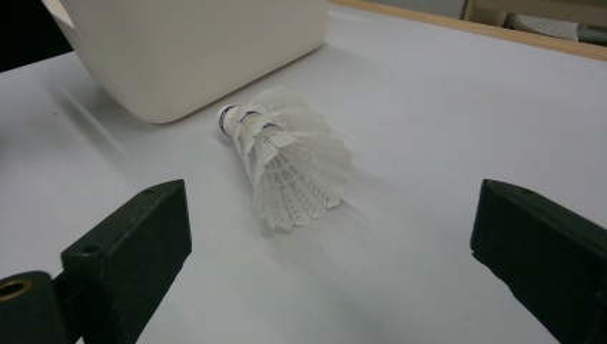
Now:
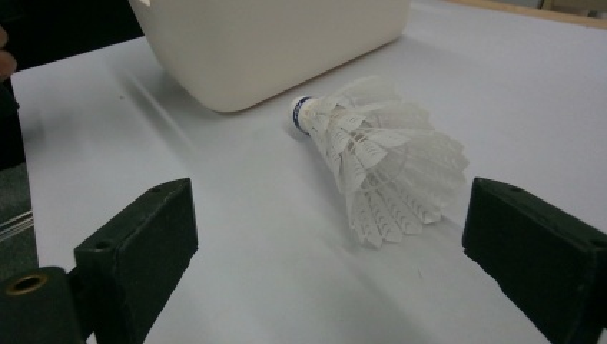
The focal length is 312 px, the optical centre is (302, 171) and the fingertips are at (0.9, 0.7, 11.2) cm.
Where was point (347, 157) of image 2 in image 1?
[257, 157]
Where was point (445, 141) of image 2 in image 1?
[332, 139]
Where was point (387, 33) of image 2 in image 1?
[307, 44]
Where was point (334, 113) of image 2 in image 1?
[250, 120]
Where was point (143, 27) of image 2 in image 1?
[72, 45]
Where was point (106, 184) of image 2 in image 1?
[42, 197]
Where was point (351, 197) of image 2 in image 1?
[255, 189]
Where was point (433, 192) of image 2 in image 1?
[333, 182]
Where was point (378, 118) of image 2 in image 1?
[288, 122]
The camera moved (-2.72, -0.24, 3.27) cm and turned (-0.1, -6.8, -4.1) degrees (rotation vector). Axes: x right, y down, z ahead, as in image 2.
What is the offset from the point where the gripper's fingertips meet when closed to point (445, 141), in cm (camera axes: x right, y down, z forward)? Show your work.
Match in image 1: (332, 139)
Lens distortion: small
Without the rotation = (332, 139) rotated by (0.1, 6.8, 4.1) degrees = (372, 141)
Parallax in x = 372 - 445 = -73 px
Pixels from centre = 372 - 302 = 70 px
Depth = (focal length · move right - pixels from centre · move ahead) / parallax = (312 · (-2.72) - 70 · 3.27) / (-73) = (-848.64 - 228.9) / (-73) = -1077.54 / (-73) = 14.8 cm
Right of the camera = (x - centre x) · depth / focal length = (445 - 302) · 14.8 / 312 = 6.8 cm
Down from the camera = (y - centre y) · depth / focal length = (141 - 171) · 14.8 / 312 = -1.4 cm
Offset = (right, down, depth) - fingertips = (6.8, -1.4, 14.8) - (0.9, 0.7, 11.2) = (5.9, -2.1, 3.6) cm
Between the fingers? no
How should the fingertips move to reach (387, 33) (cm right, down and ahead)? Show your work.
Match in image 1: (307, 44)
Lens distortion: small
Without the rotation = (307, 44) rotated by (0.1, 6.8, 4.1) degrees = (354, 44)
Parallax in x = 354 - 387 = -33 px
Pixels from centre = 354 - 302 = 52 px
Depth = (focal length · move right - pixels from centre · move ahead) / parallax = (312 · (-2.72) - 52 · 3.27) / (-33) = (-848.64 - 170.04) / (-33) = -1018.68 / (-33) = 30.9 cm
Right of the camera = (x - centre x) · depth / focal length = (387 - 302) · 30.9 / 312 = 8.4 cm
Down from the camera = (y - centre y) · depth / focal length = (33 - 171) · 30.9 / 312 = -13.7 cm
Offset = (right, down, depth) - fingertips = (8.4, -13.7, 30.9) - (0.9, 0.7, 11.2) = (7.5, -14.4, 19.7) cm
Between the fingers? no
